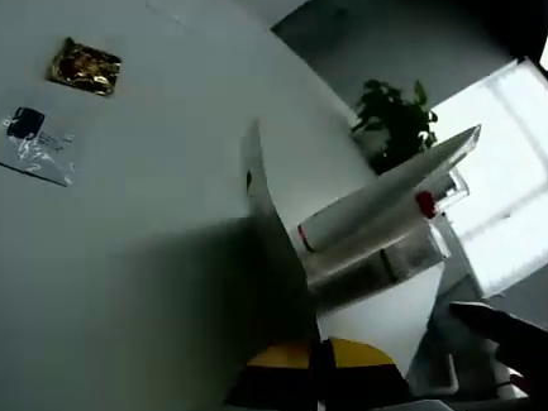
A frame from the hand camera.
Operator: what is distance of the point at (x=399, y=125) to the camera
[mm] Tell me briefly.
Robot: In this image, the depth of the point at (x=399, y=125) is roughly 831 millimetres.
Operator: From the camera, how far is the point at (x=456, y=143)? [mm] Tell me briefly.
Robot: From where the picture was taken, the point at (x=456, y=143) is about 135 millimetres away.
Operator: At what distance from the camera does the point at (x=370, y=58) appear? [mm] Tell me briefly.
Robot: The camera sees the point at (x=370, y=58) at a depth of 2446 millimetres.
Operator: What's the 3D distance the point at (x=180, y=290) to the point at (x=456, y=143)? [mm] Tell me briefly.
Robot: The straight-line distance between the point at (x=180, y=290) and the point at (x=456, y=143) is 187 millimetres.
Operator: how far away is the point at (x=399, y=125) from the point at (x=239, y=204)
[mm] Tell me briefly.
Robot: The point at (x=239, y=204) and the point at (x=399, y=125) sit about 809 millimetres from each other.
